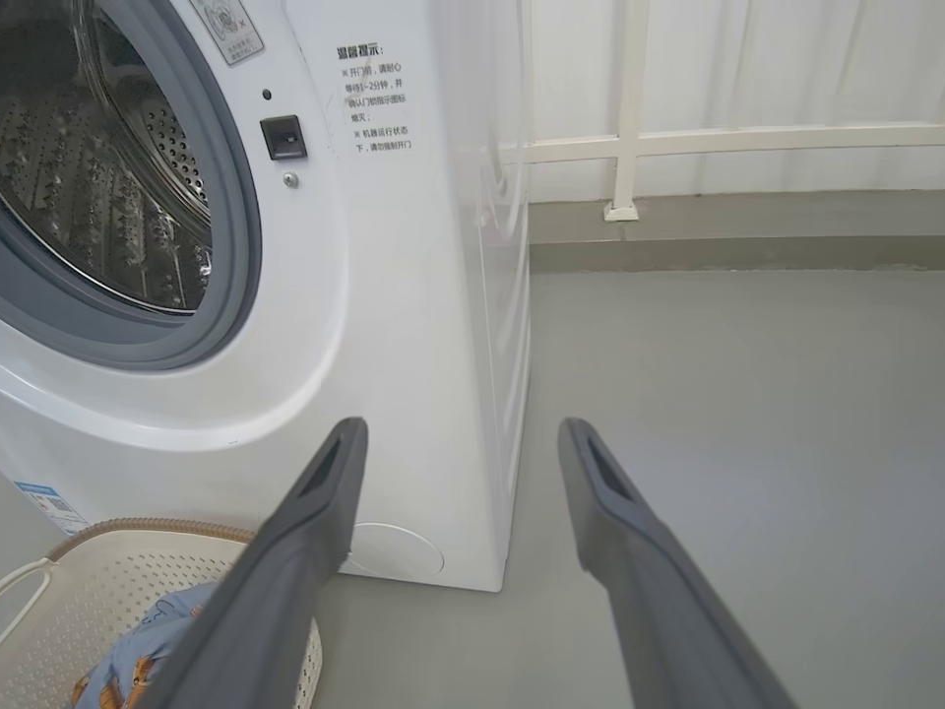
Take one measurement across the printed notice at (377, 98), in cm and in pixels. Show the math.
Physical size ≈ 3.2 cm
Edge pixels: (341, 102), (409, 95)
Size in the image = sqrt((409 - 341)^2 + (102 - 95)^2) = 68 px
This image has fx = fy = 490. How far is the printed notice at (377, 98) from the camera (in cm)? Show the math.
Distance = focal length * physical size / size in the image = 490 * 3.2 / 68 = 23.1 cm
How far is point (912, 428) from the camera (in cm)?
58.6
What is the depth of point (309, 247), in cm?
29.5
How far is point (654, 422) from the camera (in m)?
0.656
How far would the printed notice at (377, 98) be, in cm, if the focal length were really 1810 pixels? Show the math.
Distance = focal length * physical size / size in the image = 1810 * 3.2 / 68 = 85.2 cm
